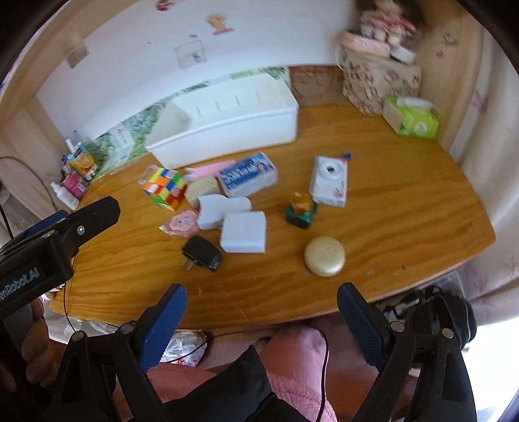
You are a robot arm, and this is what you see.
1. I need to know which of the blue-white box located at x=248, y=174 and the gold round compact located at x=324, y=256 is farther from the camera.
The blue-white box.
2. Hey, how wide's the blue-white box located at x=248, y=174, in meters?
0.088 m.
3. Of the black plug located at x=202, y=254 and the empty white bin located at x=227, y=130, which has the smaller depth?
The black plug.
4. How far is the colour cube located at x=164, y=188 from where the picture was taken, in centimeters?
30.4 cm.
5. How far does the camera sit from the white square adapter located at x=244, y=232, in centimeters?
26.5 cm.
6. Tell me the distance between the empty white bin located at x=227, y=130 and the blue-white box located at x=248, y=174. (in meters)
0.105 m.
